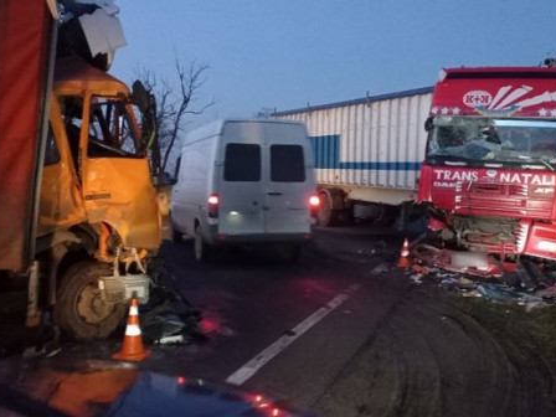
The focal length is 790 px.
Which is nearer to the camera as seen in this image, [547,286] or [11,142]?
[11,142]

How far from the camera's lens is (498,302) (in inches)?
420

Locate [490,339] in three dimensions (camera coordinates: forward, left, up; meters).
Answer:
(8.52, -2.31, -1.42)

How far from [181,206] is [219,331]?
7305 millimetres

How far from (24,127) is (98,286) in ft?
6.99

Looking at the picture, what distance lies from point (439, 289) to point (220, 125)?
181 inches

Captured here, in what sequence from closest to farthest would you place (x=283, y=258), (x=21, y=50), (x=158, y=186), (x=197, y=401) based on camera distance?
1. (x=197, y=401)
2. (x=21, y=50)
3. (x=158, y=186)
4. (x=283, y=258)

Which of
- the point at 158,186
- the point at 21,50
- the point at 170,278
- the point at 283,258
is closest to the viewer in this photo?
the point at 21,50

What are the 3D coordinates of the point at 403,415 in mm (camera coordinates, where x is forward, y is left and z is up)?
(5799, -928, -1522)

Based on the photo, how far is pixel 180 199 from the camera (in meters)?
16.0

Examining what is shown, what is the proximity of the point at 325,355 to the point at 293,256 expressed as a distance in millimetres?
6832

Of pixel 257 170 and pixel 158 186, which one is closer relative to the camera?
pixel 158 186

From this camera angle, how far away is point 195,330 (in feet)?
27.7

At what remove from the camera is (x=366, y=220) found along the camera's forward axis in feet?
73.5

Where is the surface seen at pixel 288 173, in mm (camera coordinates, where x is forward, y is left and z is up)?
(13436, -181, 602)

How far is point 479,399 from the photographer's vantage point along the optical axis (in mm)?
6289

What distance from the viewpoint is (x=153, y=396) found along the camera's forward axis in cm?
411

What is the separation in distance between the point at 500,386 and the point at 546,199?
6.23 m

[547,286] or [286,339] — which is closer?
[286,339]

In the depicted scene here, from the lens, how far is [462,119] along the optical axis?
1307 centimetres

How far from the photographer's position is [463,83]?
43.3 ft

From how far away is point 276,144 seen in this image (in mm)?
13369

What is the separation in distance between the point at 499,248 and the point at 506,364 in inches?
217
